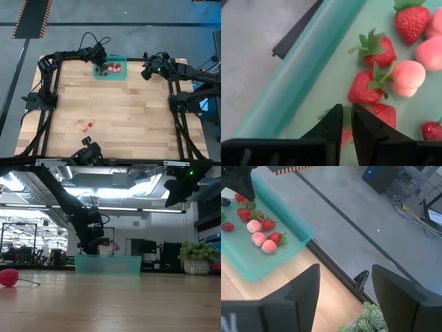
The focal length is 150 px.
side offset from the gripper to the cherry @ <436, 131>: Right by 0.08 m.
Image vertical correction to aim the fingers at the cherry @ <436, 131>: Down.
